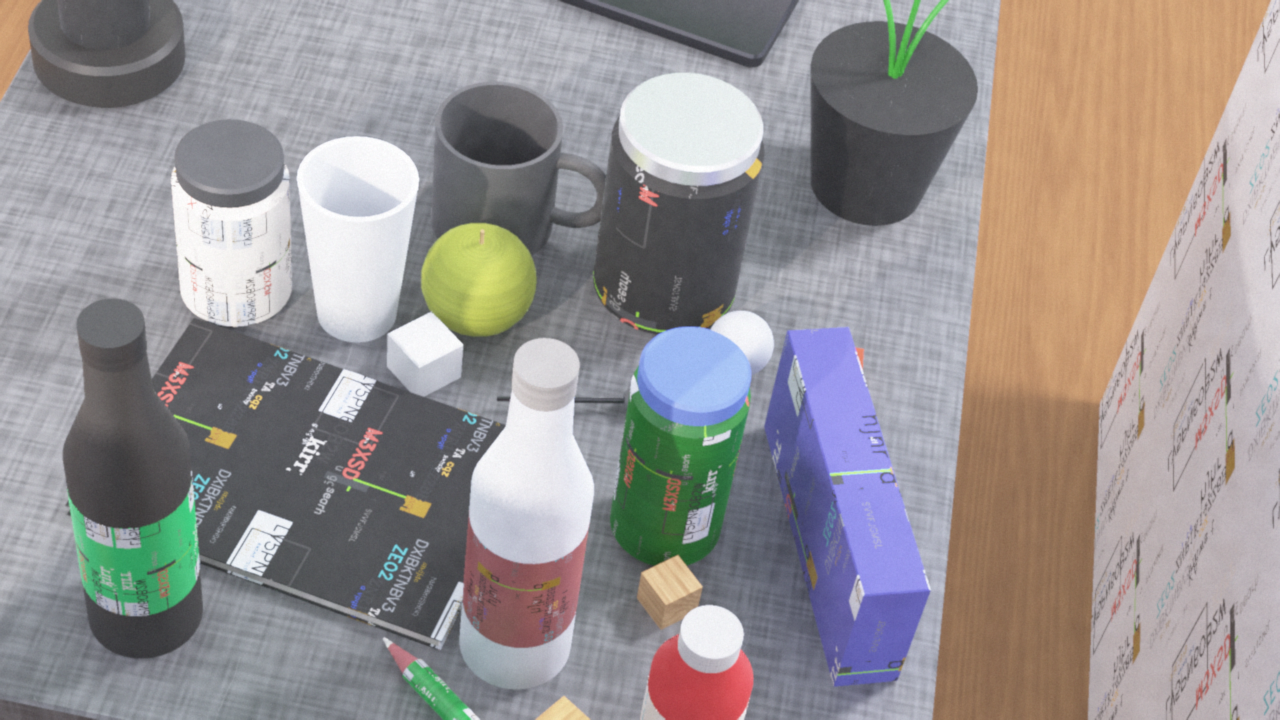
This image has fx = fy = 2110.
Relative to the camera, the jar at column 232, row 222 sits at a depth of 119 cm.
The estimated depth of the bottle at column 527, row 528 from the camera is 101 cm.
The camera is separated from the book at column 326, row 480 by 118 cm.
